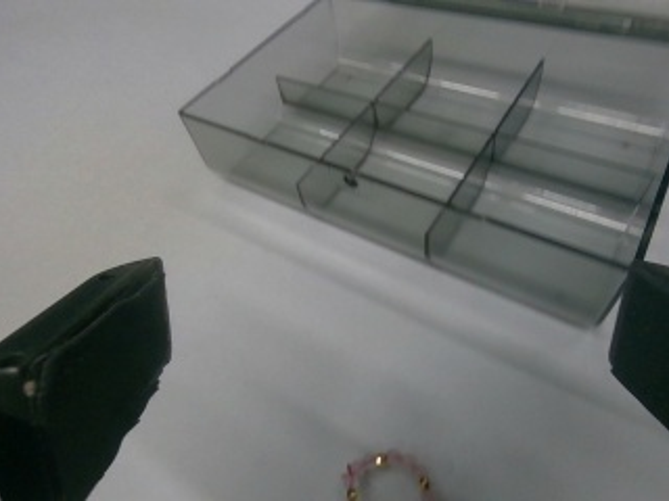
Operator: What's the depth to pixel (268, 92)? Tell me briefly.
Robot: Roughly 23.7 cm from the viewpoint.
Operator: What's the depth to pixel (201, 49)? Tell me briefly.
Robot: About 32.3 cm from the camera.
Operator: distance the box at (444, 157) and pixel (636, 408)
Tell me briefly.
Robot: It comes to 12.7 cm.
